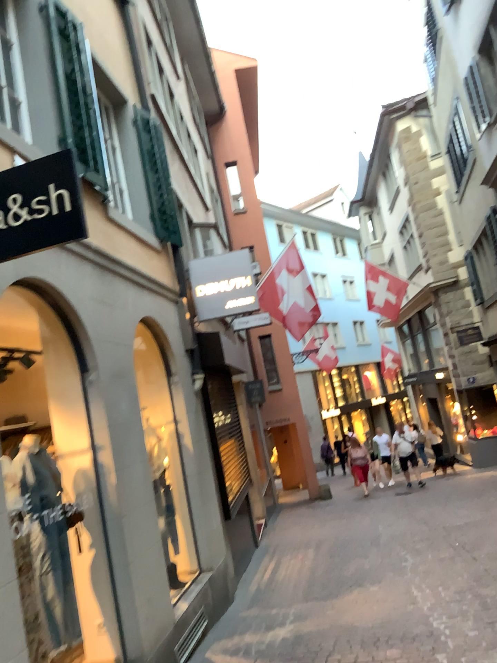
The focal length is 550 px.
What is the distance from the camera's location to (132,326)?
4.91 meters

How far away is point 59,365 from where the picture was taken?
4.09 meters

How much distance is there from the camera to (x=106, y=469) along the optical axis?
394cm

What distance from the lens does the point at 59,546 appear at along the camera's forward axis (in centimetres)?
346

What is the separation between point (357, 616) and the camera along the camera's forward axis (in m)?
4.55

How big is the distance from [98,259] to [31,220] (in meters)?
2.09

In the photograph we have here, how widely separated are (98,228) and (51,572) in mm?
2618

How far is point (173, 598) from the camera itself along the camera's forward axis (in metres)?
4.48

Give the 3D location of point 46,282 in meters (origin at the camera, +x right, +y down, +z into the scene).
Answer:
(-1.33, -0.28, 3.67)

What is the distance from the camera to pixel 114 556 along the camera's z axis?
12.6 ft

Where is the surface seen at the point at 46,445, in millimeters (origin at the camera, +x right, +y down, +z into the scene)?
(-1459, 880, 4027)

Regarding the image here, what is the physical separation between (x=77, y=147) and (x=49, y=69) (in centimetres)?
65

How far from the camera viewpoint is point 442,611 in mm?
4387

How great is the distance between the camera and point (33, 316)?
13.3 feet

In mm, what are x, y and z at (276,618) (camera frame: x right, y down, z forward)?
(260, 2581, 4855)
